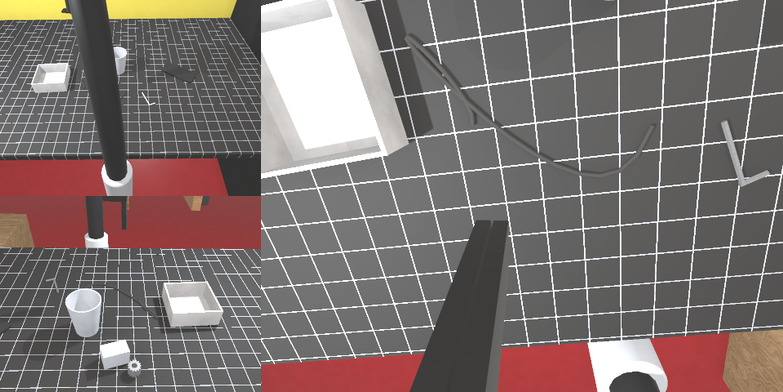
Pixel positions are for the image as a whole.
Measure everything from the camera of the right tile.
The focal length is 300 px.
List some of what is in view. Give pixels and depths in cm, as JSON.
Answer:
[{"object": "hex key", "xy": [736, 160], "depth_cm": 29.3}, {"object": "tray", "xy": [323, 88], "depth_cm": 28.3}]

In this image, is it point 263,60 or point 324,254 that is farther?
point 324,254

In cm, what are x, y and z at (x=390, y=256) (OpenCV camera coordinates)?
(-15.3, 7.0, 35.2)

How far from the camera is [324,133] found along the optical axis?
299mm

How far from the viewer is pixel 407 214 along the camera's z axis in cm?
33.2

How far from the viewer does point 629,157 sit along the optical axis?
30.1 cm

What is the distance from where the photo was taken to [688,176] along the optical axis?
1.004 ft

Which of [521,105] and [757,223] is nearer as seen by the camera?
[521,105]

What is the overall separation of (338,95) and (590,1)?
0.241 meters

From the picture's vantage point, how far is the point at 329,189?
324 mm

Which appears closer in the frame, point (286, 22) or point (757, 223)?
point (286, 22)

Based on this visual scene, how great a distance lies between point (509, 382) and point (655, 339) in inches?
28.69

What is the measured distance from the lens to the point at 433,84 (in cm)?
28.2

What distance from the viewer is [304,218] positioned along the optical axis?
13.30 inches

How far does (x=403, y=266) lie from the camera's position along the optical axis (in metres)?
0.357

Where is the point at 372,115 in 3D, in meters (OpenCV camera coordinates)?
(-0.122, -0.065, 0.246)

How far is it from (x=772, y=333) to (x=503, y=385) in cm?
115.6

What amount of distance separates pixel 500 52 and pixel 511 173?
0.369 ft
